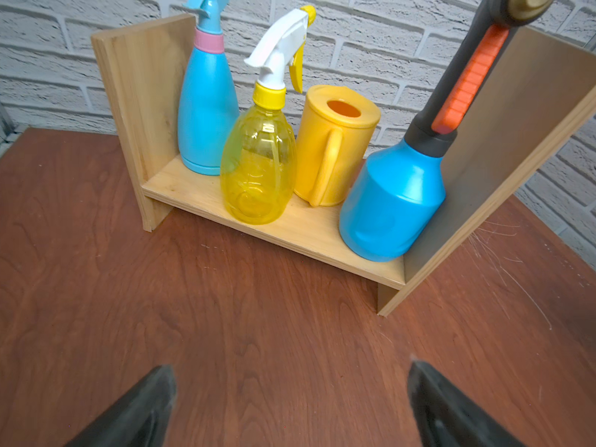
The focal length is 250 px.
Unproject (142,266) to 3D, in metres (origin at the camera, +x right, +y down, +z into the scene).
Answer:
(-0.201, 0.053, 0.317)

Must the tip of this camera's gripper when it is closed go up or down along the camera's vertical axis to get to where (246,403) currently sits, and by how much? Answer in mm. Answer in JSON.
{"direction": "down", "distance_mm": 119}

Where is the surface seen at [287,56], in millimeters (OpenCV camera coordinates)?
(-10, -138, 227)

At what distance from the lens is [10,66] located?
416mm

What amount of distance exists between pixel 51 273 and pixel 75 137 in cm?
28.0

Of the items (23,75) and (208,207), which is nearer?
(208,207)

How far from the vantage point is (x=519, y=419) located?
301 mm

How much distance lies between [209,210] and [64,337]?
0.19 meters

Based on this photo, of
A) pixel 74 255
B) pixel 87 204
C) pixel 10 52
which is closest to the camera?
pixel 74 255

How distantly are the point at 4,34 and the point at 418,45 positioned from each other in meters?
0.71

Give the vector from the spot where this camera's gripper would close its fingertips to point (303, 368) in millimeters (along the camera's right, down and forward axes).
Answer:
(7, 103, 189)

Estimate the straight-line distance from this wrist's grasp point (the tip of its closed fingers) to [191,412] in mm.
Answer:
209

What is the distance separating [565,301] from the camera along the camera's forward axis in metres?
0.45

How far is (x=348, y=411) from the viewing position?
0.27 metres

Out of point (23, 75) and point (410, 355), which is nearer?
point (410, 355)

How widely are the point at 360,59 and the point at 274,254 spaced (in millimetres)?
408

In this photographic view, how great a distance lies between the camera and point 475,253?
48.6 cm

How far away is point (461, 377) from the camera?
1.049ft

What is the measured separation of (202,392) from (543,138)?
34.5 cm

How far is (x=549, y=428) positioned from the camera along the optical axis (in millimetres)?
303

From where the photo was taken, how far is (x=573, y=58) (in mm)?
172

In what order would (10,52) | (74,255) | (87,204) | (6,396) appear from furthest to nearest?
(10,52) → (87,204) → (74,255) → (6,396)

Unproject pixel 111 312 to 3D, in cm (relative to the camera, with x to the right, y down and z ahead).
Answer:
(-20.9, 9.4, 27.5)

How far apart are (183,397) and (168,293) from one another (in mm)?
112

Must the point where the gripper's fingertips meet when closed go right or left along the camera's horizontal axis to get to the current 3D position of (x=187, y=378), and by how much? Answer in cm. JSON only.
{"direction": "left", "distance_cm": 11.2}

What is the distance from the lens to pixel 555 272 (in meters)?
0.50

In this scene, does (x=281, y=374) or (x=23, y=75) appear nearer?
(x=281, y=374)
